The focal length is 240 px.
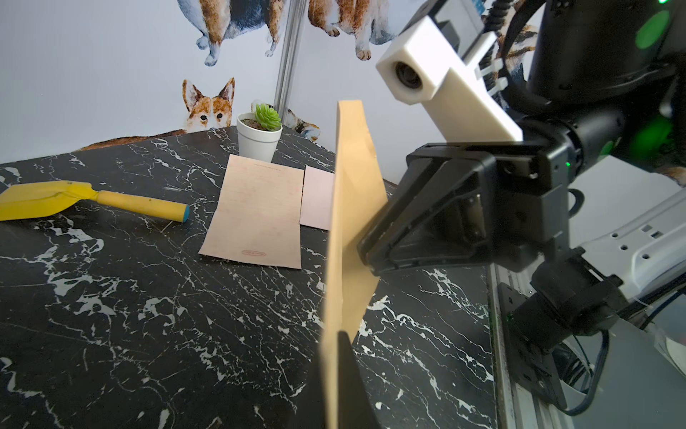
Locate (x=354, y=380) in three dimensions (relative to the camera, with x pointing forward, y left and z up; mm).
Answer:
(68, -6, -46)

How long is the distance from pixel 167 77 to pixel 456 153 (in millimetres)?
579

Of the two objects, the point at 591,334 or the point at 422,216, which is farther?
the point at 591,334

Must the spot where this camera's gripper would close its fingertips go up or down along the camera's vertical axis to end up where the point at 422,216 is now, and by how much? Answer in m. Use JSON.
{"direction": "up", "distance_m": 0.047}

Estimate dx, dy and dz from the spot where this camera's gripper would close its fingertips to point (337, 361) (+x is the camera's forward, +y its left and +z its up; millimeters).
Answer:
(-19, -1, 5)

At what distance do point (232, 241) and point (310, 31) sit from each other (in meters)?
0.611

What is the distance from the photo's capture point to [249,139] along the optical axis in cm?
47.3

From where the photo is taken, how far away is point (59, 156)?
0.373 metres

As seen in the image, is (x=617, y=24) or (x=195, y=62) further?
(x=195, y=62)

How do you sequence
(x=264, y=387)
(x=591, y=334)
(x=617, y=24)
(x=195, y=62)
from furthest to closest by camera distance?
(x=195, y=62), (x=591, y=334), (x=264, y=387), (x=617, y=24)

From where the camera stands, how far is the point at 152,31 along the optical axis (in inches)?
16.96

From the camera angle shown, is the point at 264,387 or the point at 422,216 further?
the point at 264,387

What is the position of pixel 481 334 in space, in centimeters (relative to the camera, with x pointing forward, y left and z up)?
(37.1, -22.6, -18.2)

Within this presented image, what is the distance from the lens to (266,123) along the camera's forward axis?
0.479 m

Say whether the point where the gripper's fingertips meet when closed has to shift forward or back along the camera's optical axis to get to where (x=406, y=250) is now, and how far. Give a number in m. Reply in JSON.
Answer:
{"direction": "forward", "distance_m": 0.049}

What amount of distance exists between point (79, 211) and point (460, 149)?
1.459ft

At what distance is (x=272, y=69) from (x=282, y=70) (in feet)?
0.104

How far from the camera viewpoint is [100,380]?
20.0 cm

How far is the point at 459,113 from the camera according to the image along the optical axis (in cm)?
13.9

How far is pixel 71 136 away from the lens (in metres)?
0.400

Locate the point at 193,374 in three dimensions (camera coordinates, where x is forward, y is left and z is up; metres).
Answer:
(0.223, 0.132, -0.144)

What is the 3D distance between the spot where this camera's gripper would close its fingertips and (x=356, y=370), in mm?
24

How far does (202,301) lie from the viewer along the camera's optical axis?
0.903 feet

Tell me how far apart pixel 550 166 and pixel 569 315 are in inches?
12.63

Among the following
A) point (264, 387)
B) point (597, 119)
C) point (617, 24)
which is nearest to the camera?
point (617, 24)

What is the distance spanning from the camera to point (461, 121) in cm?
14.2

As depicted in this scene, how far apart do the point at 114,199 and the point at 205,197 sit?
0.384 ft
